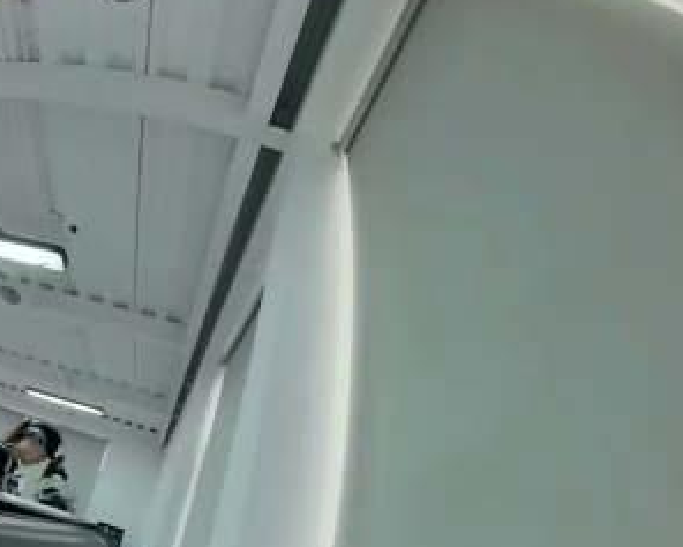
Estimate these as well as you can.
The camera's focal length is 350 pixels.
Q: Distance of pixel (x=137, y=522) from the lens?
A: about 3.98m
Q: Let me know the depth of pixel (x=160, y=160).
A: about 1.74m
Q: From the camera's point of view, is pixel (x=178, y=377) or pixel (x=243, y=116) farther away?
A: pixel (x=178, y=377)
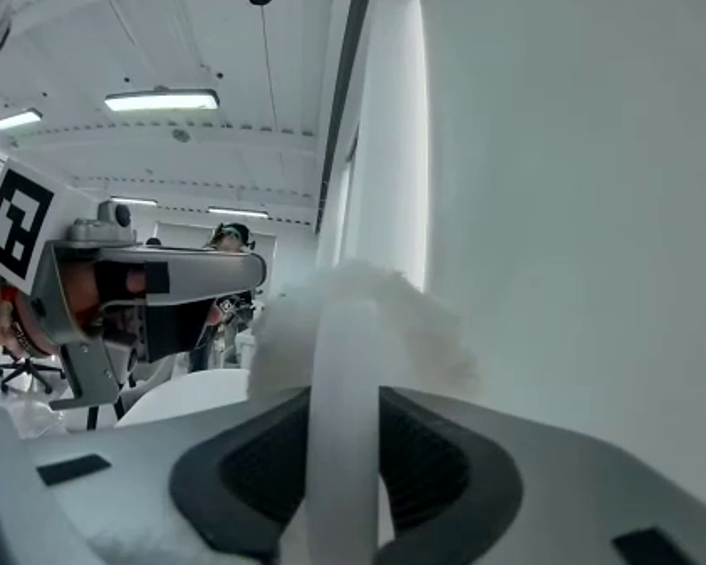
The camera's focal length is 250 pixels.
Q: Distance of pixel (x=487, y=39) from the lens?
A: about 0.34m
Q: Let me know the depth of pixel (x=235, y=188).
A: about 4.19m
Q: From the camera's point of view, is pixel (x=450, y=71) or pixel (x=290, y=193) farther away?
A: pixel (x=290, y=193)
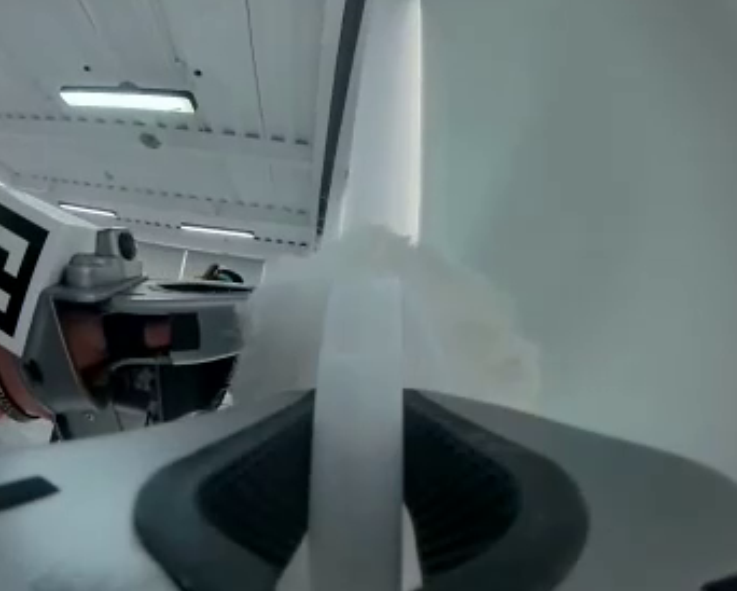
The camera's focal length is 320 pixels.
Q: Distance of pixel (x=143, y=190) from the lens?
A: about 4.17m
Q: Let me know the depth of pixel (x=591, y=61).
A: about 0.22m
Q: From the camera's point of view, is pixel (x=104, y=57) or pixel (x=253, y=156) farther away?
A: pixel (x=253, y=156)
